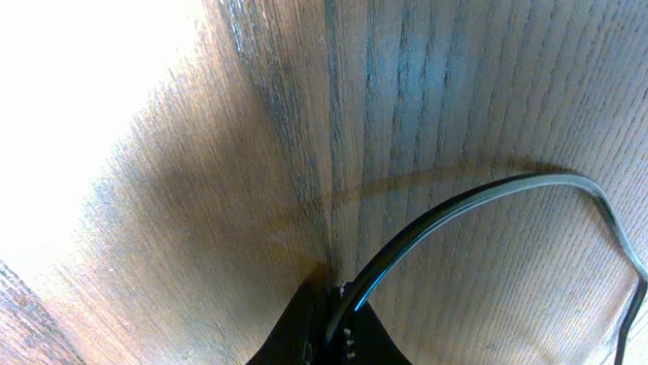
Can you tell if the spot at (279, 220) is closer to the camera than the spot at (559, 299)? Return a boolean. true
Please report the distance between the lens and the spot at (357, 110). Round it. Approximately 7 centimeters.
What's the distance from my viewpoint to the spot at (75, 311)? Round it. The camera is 7 centimeters from the spot at (75, 311).
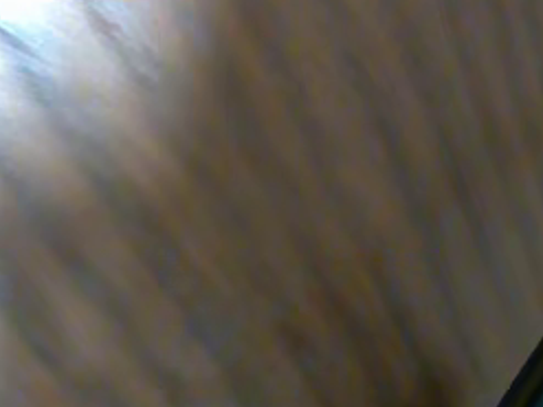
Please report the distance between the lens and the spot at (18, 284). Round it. Approximately 8 centimeters.
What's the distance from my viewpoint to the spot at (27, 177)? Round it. The camera is 7 centimeters from the spot at (27, 177).
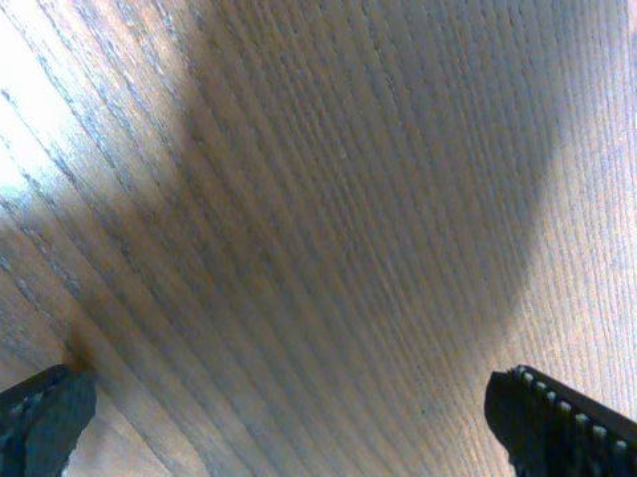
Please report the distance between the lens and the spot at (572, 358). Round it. Approximately 18 centimeters.
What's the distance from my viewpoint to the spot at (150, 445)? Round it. The camera is 11 centimeters from the spot at (150, 445).
